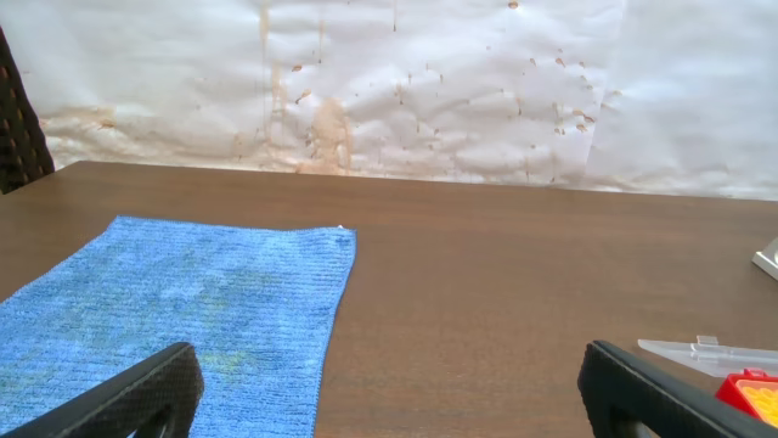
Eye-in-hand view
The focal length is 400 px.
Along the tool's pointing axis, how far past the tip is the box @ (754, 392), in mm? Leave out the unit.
113
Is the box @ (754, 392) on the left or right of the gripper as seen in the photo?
right
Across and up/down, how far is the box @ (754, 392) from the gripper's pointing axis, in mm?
223 right and 128 down
